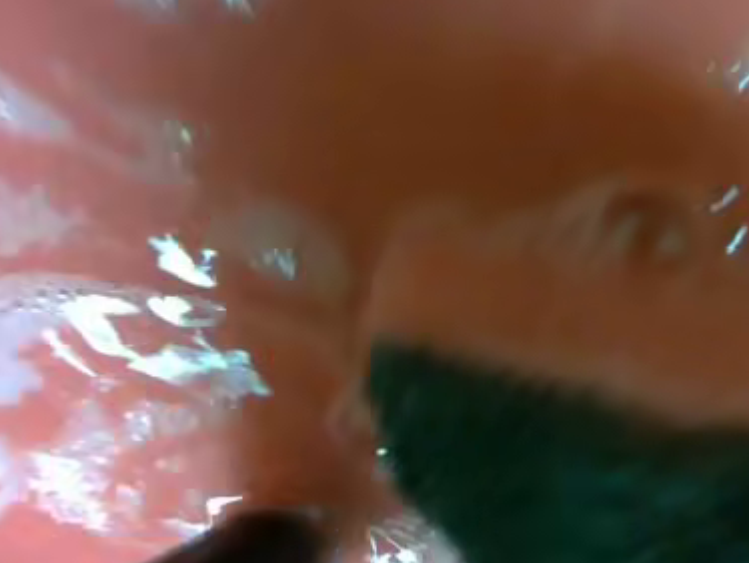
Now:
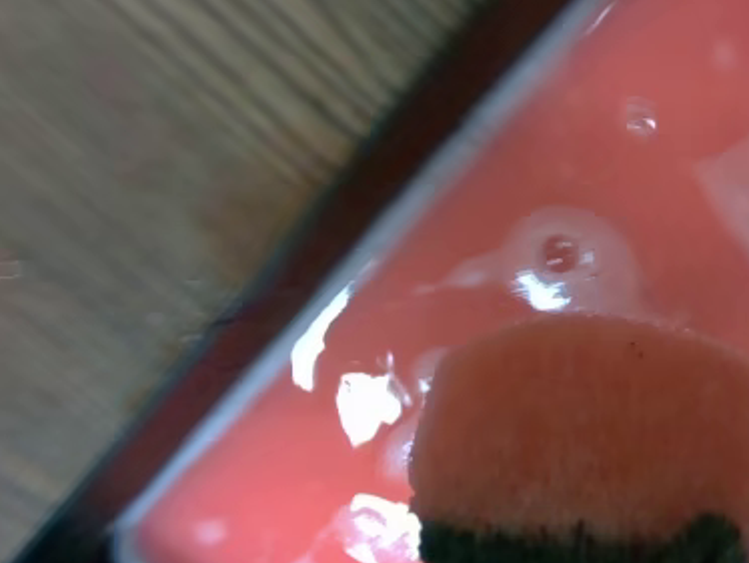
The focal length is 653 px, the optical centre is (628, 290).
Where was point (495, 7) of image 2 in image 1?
out of view
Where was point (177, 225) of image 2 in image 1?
out of view
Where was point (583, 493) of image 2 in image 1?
moved
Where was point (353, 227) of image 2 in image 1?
out of view
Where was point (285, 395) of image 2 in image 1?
out of view
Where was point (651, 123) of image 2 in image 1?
out of view
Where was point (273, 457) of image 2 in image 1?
out of view
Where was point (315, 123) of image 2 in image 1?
out of view
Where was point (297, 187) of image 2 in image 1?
out of view
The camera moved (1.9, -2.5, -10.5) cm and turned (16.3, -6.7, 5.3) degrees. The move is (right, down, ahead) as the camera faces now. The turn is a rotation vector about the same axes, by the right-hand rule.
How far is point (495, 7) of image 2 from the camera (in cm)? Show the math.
Match in image 1: out of view, so can't triangulate
Depth by eye ~ 14.5 cm
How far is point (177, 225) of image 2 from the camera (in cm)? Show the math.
Match in image 1: out of view, so can't triangulate
Depth by eye ~ 16.6 cm
